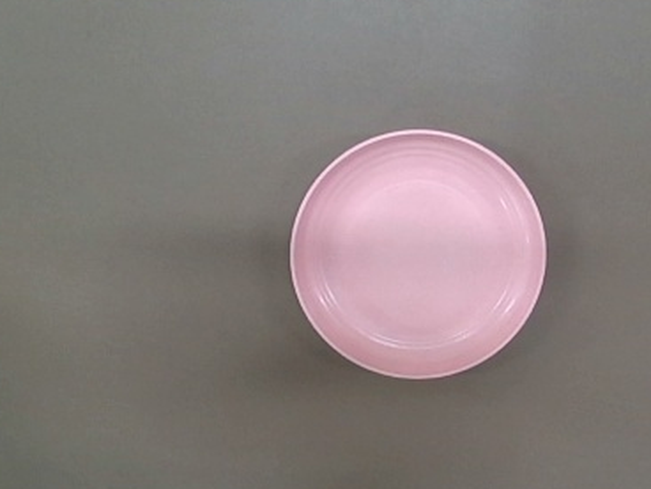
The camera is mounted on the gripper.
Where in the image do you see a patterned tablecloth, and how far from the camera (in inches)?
No patterned tablecloth in this image.
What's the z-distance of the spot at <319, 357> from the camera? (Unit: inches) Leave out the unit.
22.7
